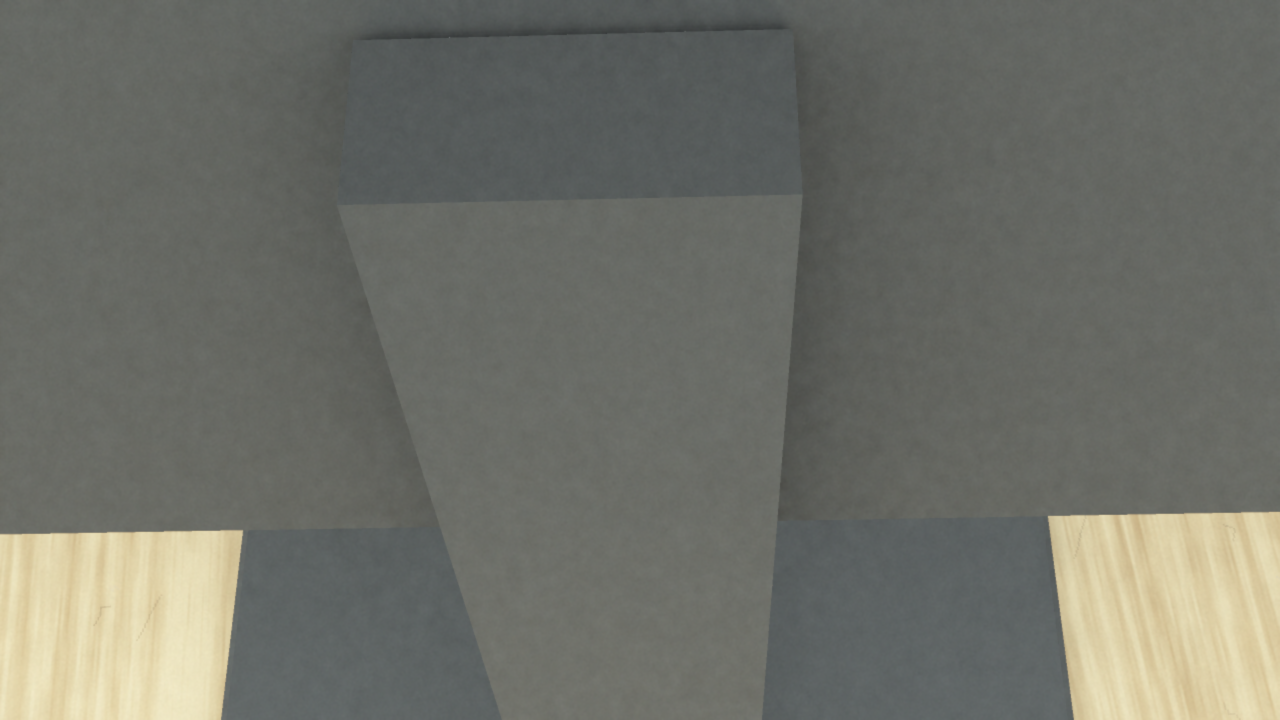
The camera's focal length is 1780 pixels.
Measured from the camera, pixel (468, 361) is 244 mm away.
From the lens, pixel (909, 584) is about 473 mm away.
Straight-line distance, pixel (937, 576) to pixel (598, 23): 283 mm.
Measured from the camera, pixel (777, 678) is 461 mm away.
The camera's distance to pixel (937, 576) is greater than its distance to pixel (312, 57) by 245 mm.
